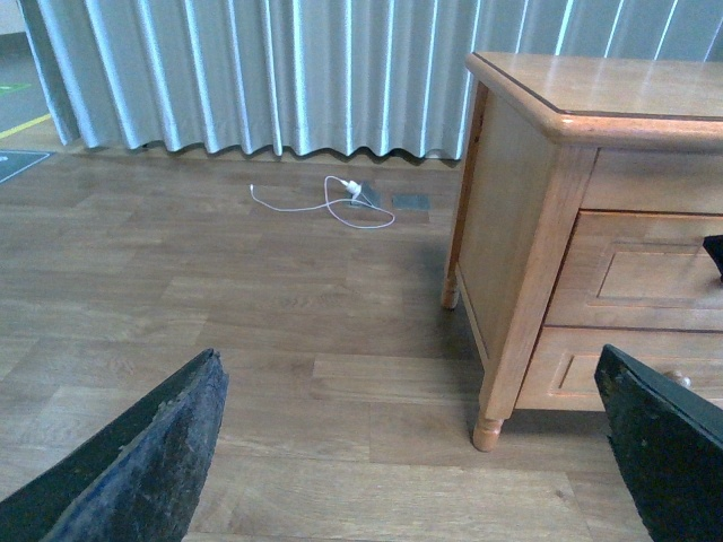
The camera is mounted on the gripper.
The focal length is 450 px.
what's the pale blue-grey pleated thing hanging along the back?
a curtain
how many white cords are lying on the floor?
there's one white cord on the floor.
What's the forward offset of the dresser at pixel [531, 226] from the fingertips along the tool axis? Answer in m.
~0.354 meters
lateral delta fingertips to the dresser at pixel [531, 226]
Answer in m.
0.168 meters right
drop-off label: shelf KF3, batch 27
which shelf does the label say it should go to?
shelf KF3
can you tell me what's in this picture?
a wooden piece of furniture with drawers stands on a wood-look floor in front of a pale blue-grey curtain, with a white cord lying on the floor and dark gripper fingers at the lower edges.
